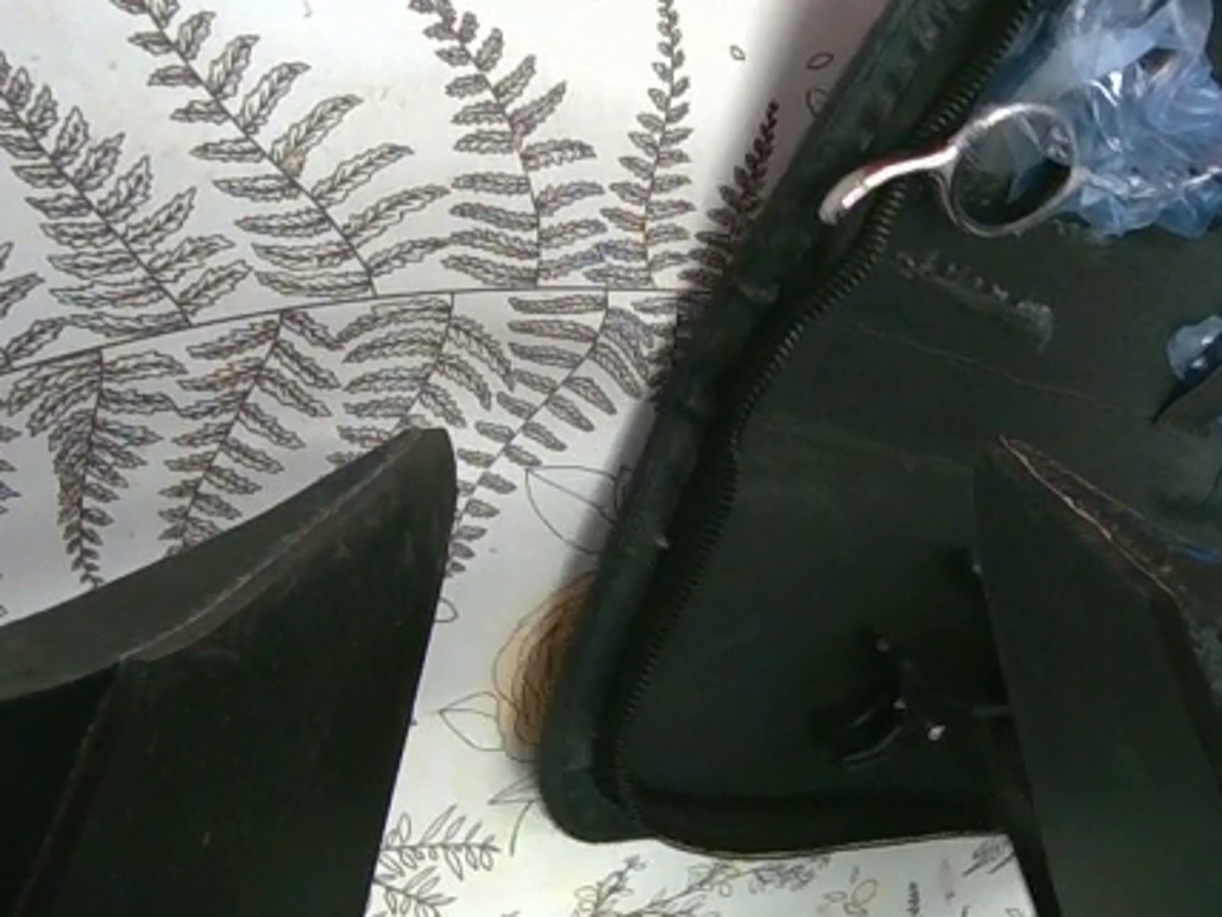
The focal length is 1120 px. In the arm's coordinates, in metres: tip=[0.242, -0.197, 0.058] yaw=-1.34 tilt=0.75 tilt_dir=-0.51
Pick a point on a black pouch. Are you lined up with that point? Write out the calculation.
Black pouch: at (786, 549)
Spot straight below the gripper: (582, 361)
Error right in the picture ≈ 0.038 m
Error up in the picture ≈ -0.045 m
Picture right, in the arm's axes = (cos(yaw), sin(yaw)) = (cos(-1.34), sin(-1.34)) = (0.229, -0.973)
Picture up, in the arm's axes = (-sin(yaw), cos(yaw)) = (0.973, 0.229)
Move = error right × picture right + error up × picture up = 0.038 × (0.229, -0.973) + (-0.045) × (0.973, 0.229) = (-0.035, -0.047) m
Target = tip + move = (0.242, -0.197) + (-0.035, -0.047) = (0.207, -0.244) m
Distance to move = √((-0.035)² + (-0.047)²) = 0.059 m
Lined up (within 0.02 m)? 0.059 ≥ 0.02, so no
